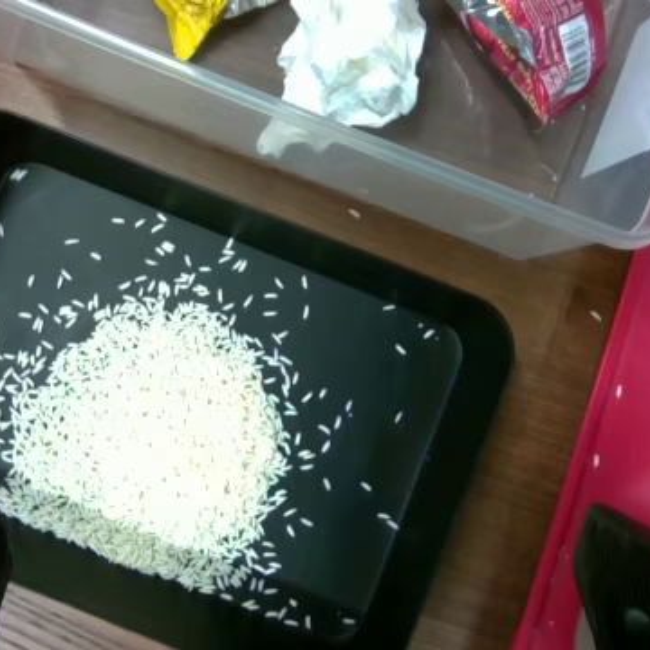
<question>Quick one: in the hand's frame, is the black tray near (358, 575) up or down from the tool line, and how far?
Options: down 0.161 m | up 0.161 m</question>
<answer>down 0.161 m</answer>
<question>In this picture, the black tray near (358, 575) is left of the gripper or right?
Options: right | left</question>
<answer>right</answer>
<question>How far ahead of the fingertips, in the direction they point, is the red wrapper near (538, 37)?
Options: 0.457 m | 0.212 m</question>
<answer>0.212 m</answer>
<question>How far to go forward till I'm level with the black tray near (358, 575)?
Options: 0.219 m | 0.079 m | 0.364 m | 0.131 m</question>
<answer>0.131 m</answer>
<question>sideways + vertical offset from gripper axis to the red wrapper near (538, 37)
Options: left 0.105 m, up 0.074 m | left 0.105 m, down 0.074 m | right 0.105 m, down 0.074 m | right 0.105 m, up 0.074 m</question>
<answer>right 0.105 m, up 0.074 m</answer>
